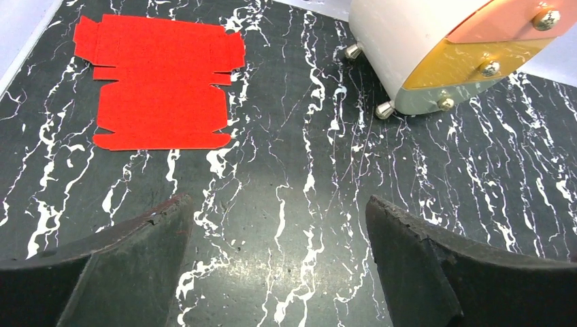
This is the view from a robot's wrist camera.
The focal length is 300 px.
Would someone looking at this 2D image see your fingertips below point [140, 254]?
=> No
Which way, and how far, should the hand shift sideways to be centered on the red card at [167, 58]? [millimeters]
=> Left: 166 millimeters
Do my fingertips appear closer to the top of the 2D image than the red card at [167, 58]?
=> No
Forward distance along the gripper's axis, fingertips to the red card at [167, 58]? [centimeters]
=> Approx. 31.0 centimeters
